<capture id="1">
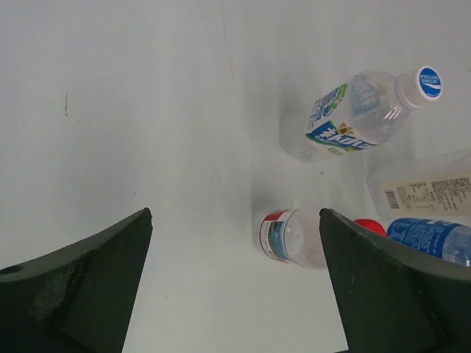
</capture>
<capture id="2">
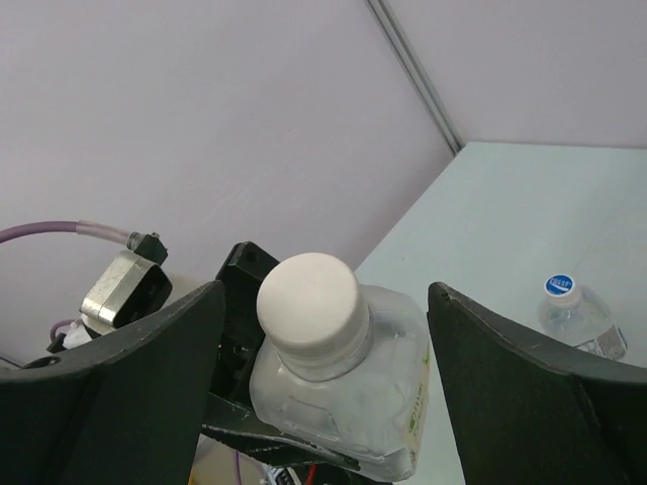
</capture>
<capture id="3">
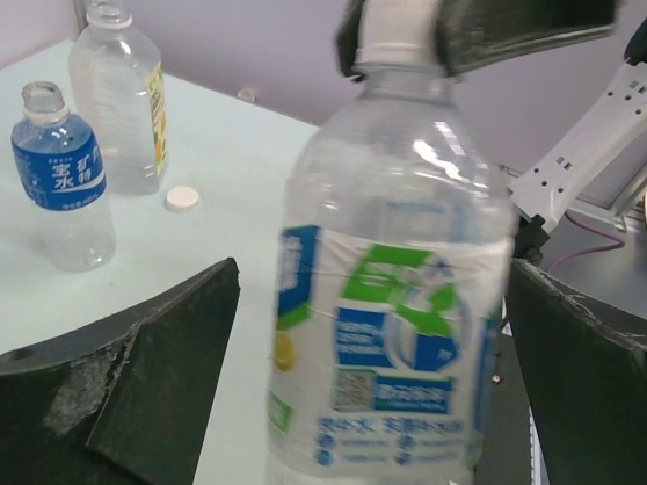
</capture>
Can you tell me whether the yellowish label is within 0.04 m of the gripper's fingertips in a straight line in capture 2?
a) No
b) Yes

a

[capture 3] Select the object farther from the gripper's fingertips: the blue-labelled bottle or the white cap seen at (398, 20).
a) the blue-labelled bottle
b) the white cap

a

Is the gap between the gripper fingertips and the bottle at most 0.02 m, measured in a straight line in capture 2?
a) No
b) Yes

a

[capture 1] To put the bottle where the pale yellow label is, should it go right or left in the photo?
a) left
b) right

b

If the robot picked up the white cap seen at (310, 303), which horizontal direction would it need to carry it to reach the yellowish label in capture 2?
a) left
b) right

b

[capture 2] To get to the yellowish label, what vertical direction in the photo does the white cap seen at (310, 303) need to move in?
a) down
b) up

a

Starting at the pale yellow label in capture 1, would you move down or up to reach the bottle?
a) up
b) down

a

